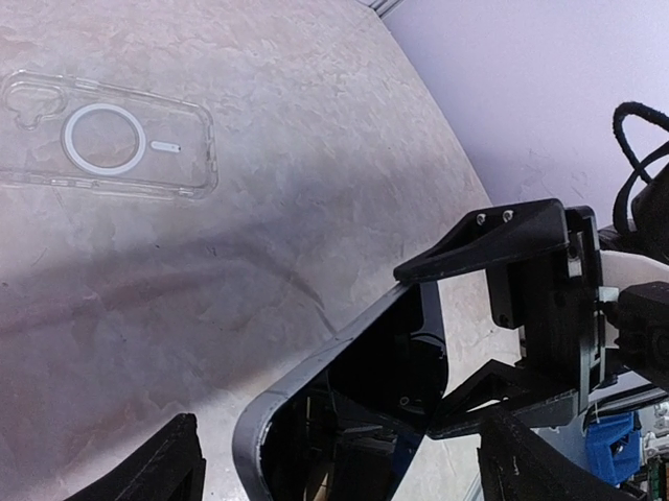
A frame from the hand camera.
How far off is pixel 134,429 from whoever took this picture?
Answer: Estimated at 147 mm.
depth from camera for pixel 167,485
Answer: The depth is 74 mm.
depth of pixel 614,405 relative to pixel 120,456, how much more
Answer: Looks like 461 mm.
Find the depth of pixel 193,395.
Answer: Pixel 193,395 sits about 176 mm away.
